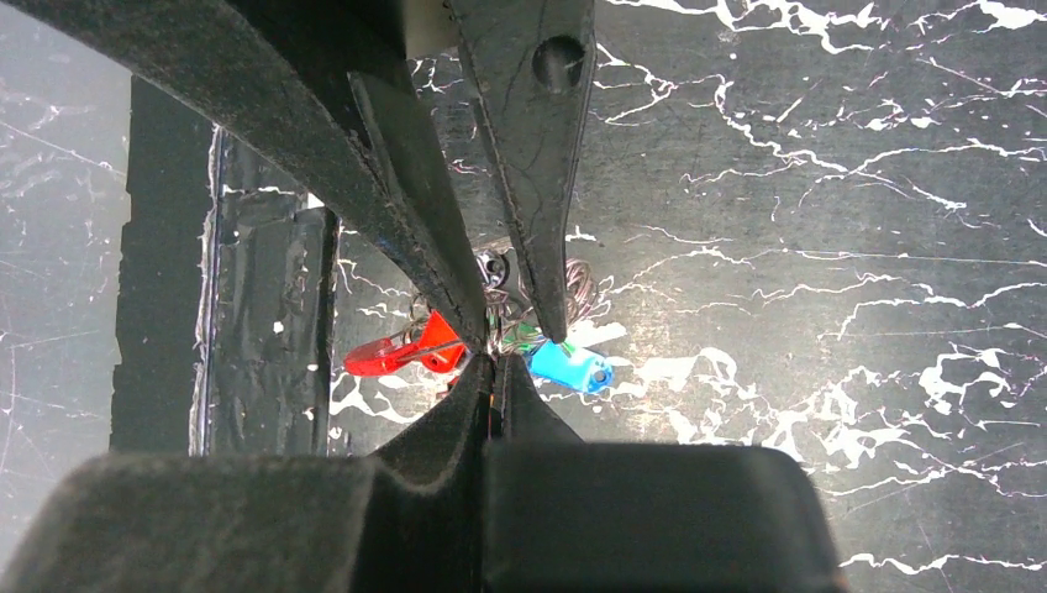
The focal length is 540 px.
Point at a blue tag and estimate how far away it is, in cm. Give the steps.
Position in the image: (579, 370)
Edges: (564, 386), (578, 348)
Size in the image = √((578 - 564)² + (386 - 348)²) = 40 px
True size ≈ 2.1 cm
Depth = focal length × true size / size in the image = 540 × 2.1 / 40 = 28.4 cm
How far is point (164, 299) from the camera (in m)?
0.30
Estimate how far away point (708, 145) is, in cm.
28.0
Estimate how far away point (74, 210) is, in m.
0.31
